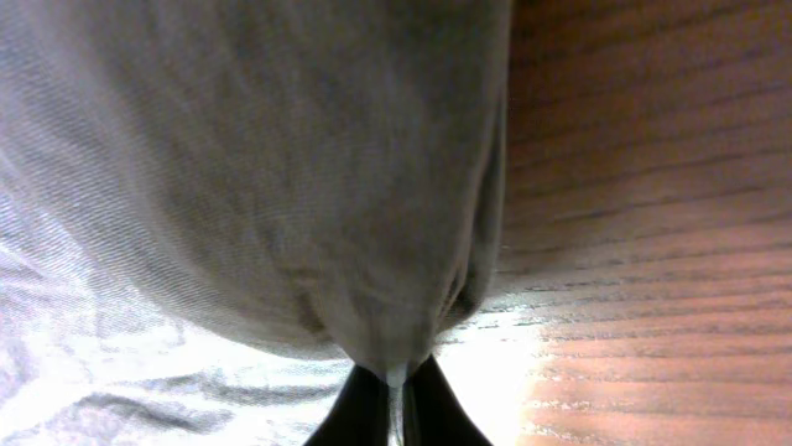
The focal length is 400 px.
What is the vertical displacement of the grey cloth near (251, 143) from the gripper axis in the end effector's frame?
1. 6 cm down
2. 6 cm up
2
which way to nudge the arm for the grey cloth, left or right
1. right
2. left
2
